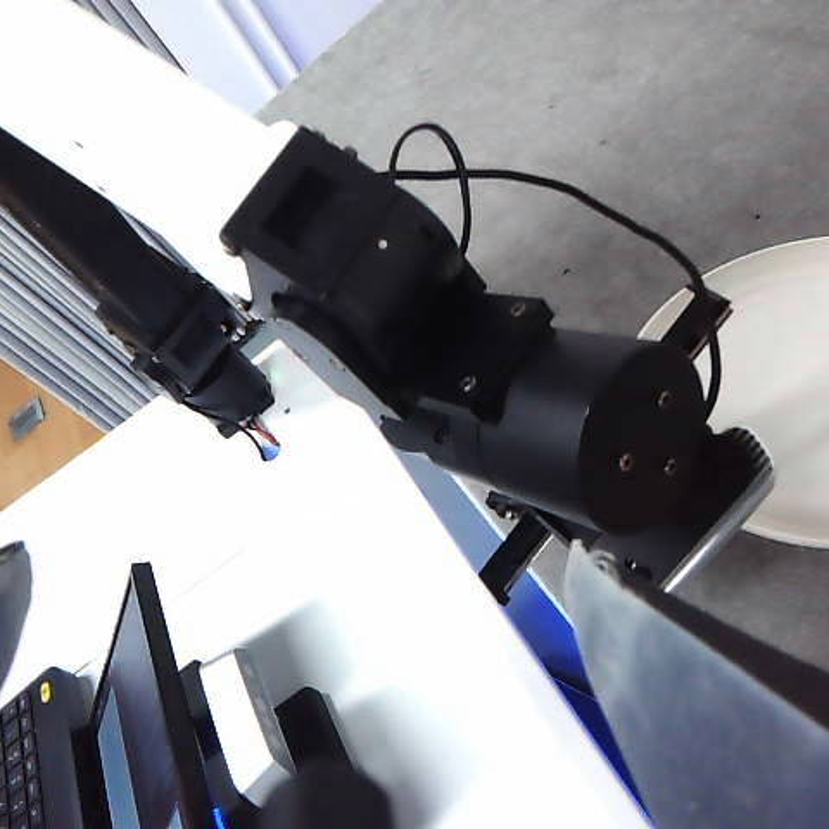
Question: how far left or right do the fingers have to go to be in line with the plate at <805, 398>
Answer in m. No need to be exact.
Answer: It's 0.27 meters right.

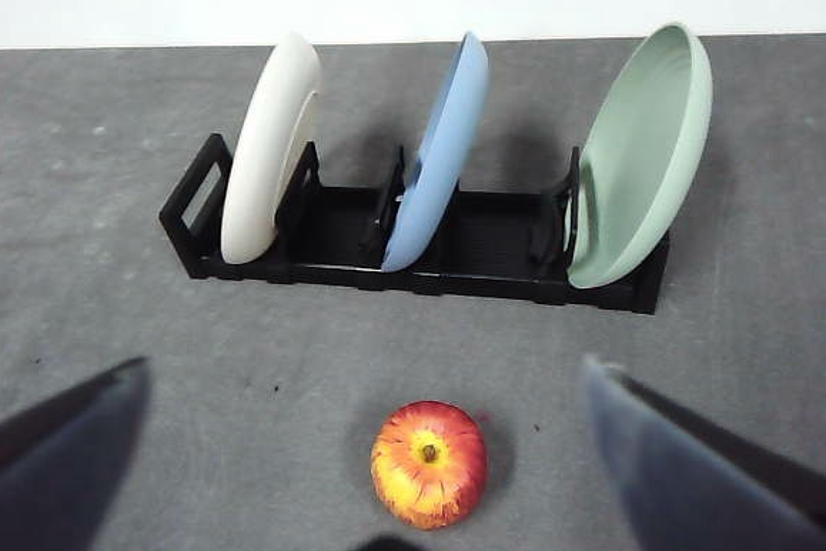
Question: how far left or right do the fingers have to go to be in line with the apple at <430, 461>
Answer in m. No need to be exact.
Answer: It's 0.03 meters right.

